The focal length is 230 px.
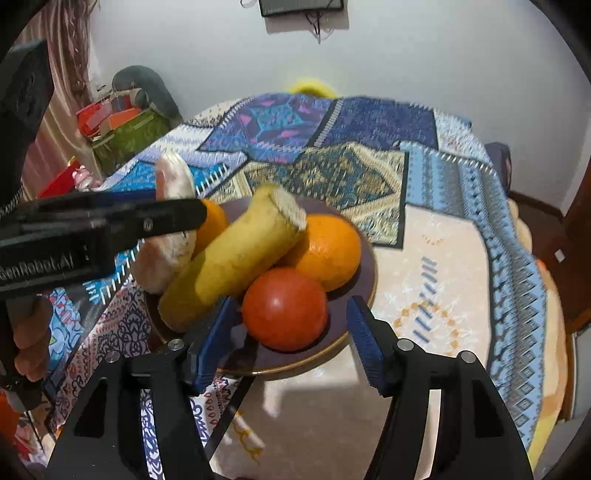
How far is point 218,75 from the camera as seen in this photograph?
102.4 centimetres

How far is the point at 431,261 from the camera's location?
0.172 metres

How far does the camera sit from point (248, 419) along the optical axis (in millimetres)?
112

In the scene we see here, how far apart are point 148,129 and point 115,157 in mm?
284

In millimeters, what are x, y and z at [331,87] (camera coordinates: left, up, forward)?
(-223, 818, 969)

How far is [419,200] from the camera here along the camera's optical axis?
24.0cm

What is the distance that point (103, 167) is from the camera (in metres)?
1.155

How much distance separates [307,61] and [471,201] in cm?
110.8

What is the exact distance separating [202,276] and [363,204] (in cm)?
18.5

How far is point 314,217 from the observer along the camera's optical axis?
0.535ft

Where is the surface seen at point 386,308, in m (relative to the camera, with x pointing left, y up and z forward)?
(-0.073, -0.047, 0.154)

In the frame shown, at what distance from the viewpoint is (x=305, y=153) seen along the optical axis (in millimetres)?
336

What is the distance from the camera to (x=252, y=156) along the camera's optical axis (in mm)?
350

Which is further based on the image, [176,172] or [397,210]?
[397,210]

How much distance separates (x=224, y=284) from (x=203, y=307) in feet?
0.071

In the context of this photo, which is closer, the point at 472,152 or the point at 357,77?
the point at 472,152

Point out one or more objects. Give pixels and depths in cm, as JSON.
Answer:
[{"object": "patterned bedspread", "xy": [443, 259], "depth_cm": 17.1}, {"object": "brown plate", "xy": [338, 325], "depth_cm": 13.7}, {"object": "banana", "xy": [236, 259], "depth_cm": 12.1}, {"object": "orange", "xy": [325, 251], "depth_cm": 14.2}, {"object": "tomato", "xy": [284, 308], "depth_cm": 11.5}]
